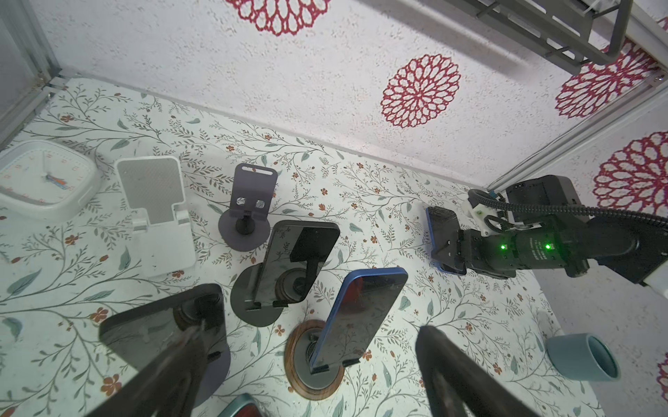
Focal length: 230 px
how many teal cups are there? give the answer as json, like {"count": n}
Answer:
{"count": 1}
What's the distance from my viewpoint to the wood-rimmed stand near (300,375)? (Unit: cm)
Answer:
The camera is 30.8 cm from the wood-rimmed stand near (300,375).
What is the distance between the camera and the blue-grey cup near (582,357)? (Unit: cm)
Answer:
Around 44.2 cm.
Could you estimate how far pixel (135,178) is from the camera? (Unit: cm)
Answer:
It's 27.4 cm away.
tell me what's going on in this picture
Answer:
a black robot arm reaches in from the right over a floral-patterned table that has several phones and phone stands on it, with a teal cup near the edge.
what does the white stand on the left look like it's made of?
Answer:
it looks like it's made of plastic.
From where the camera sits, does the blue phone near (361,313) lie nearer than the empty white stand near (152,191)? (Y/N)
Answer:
Y.
